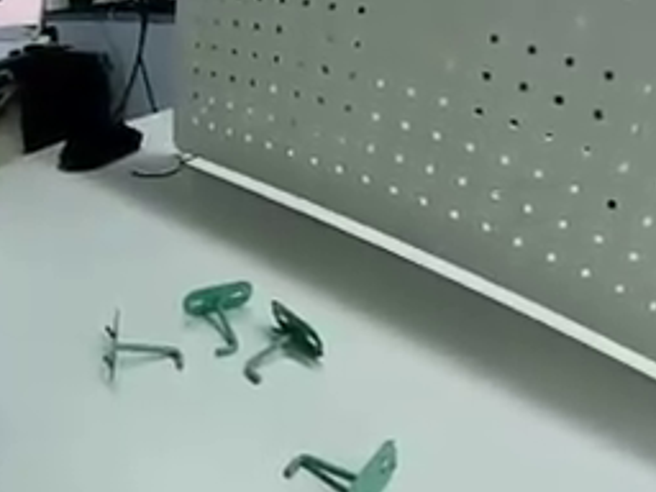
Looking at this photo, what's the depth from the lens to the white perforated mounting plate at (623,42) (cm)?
Roughly 26.7 cm
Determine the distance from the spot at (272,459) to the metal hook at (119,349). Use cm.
Roughly 12.1 cm
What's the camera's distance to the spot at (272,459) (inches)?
Roughly 9.5 in
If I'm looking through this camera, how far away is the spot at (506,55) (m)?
Roughly 0.317 m
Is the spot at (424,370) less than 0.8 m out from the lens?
Yes
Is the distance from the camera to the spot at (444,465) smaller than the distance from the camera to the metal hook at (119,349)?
Yes
